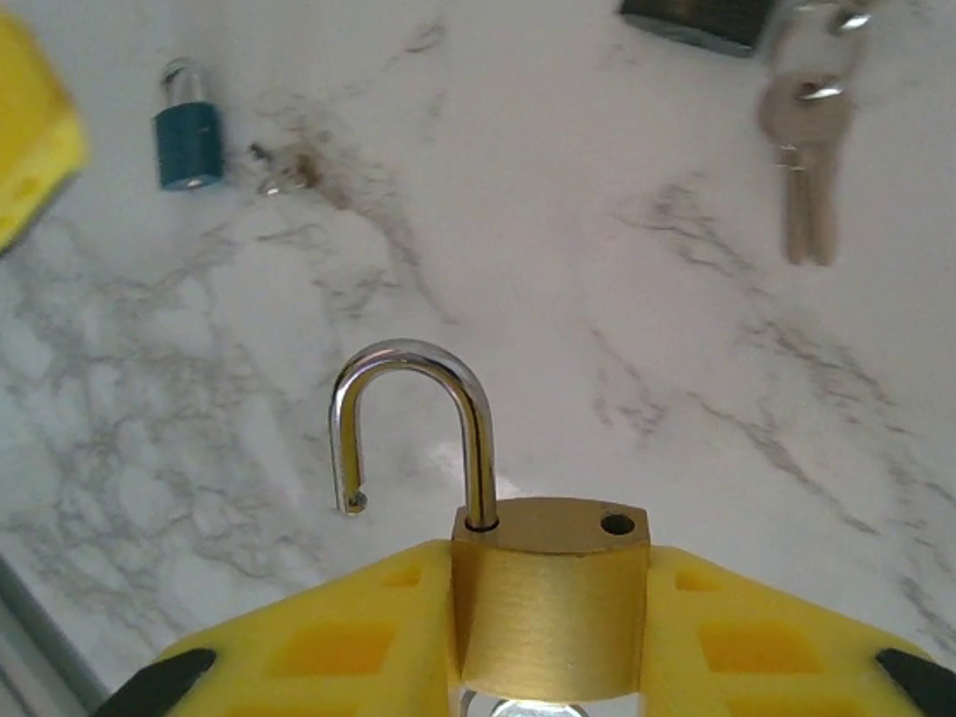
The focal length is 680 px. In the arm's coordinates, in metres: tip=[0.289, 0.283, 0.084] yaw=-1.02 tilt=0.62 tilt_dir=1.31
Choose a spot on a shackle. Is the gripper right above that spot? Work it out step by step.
Shackle: at (417, 362)
Spot straight below the gripper: (547, 581)
Gap right in the image ~ -0.009 m
Gap up in the image ~ 0.031 m
Image right, in the arm's axes = (cos(yaw), sin(yaw)) = (cos(-1.02), sin(-1.02)) = (0.523, -0.852)
Image up, in the arm's axes = (-sin(yaw), cos(yaw)) = (0.852, 0.523)
Move = gap right * image right + gap up * image up = -0.009 * (0.523, -0.852) + 0.031 * (0.852, 0.523) = (0.022, 0.024) m
Goal = tip + move = (0.289, 0.283) + (0.022, 0.024) = (0.311, 0.307) m
Distance to move = sqrt(0.022**2 + 0.024**2) = 0.033 m
Lined up (within 0.02 m)? 0.033 >= 0.02, so no
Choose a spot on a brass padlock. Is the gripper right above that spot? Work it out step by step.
Brass padlock: at (548, 592)
Spot straight below the gripper: (547, 581)
Gap right in the image ~ 0.006 m
Gap up in the image ~ 0.004 m
Image right, in the arm's axes = (cos(yaw), sin(yaw)) = (cos(-1.02), sin(-1.02)) = (0.523, -0.852)
Image up, in the arm's axes = (-sin(yaw), cos(yaw)) = (0.852, 0.523)
Move = gap right * image right + gap up * image up = 0.006 * (0.523, -0.852) + 0.004 * (0.852, 0.523) = (0.007, -0.003) m
Goal = tip + move = (0.289, 0.283) + (0.007, -0.003) = (0.296, 0.280) m
Distance to move = sqrt(0.007**2 + (-0.003)**2) = 0.008 m
Lined up (within 0.02 m)? 0.008 < 0.02, so yes
